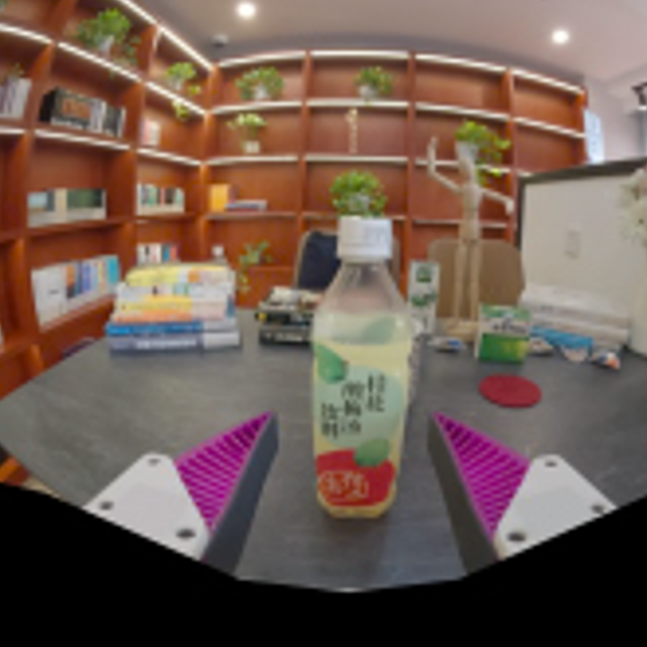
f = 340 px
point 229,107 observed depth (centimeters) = 220
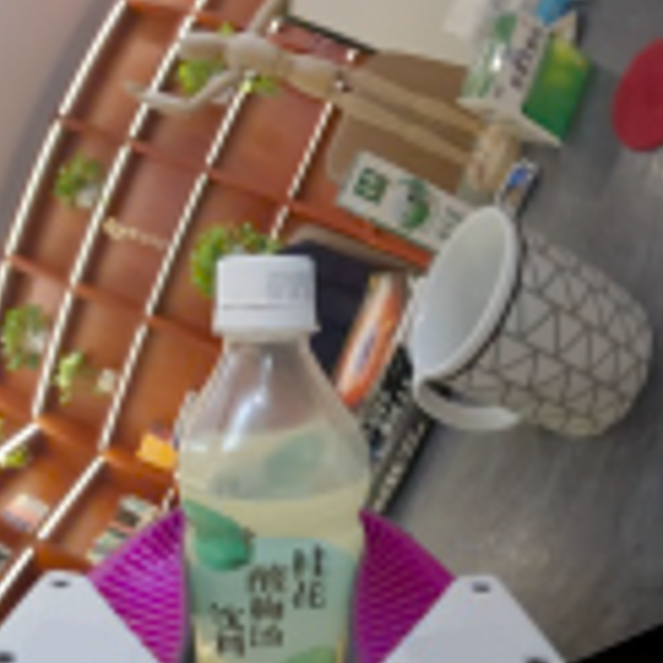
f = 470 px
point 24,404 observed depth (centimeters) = 230
